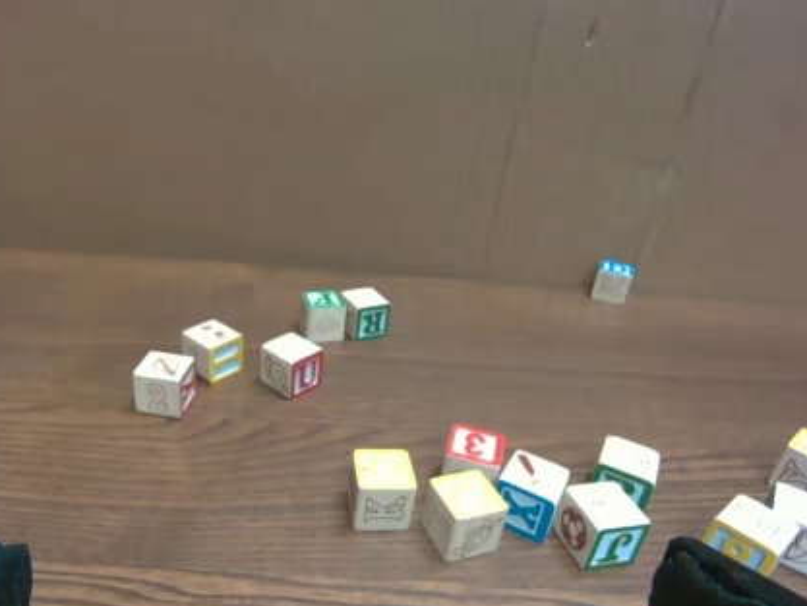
- Width of the yellow-faced cube near [382, 481] please.
- 3.2 centimetres.
- distance from camera to the yellow-faced cube near [382, 481]?
- 31.7 centimetres.
